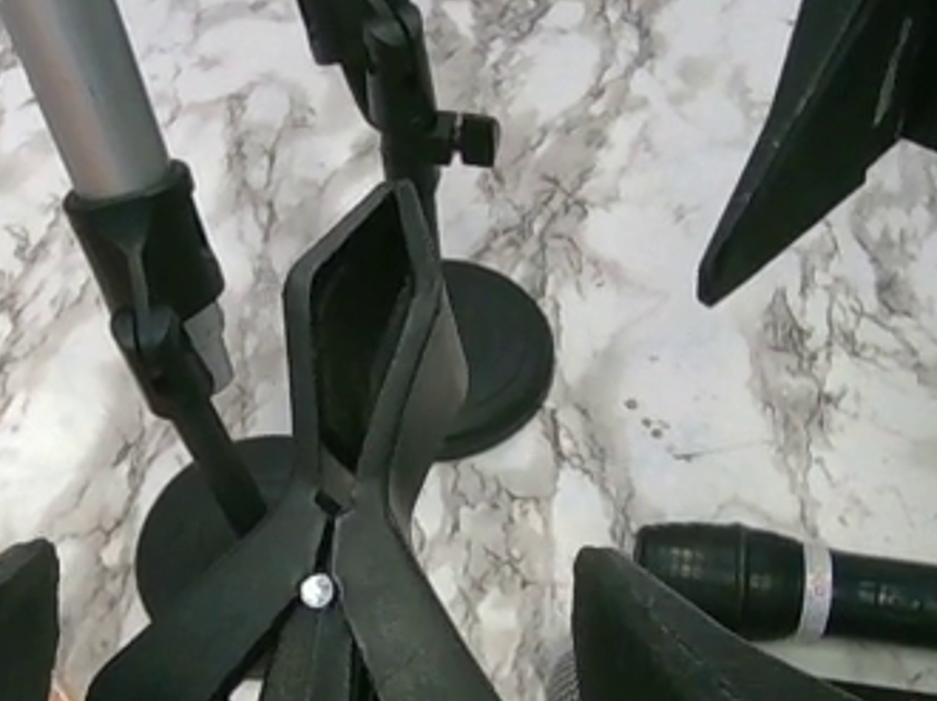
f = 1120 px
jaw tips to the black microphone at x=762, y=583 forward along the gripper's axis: 0.14 m
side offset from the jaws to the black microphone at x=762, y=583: 0.15 m to the right
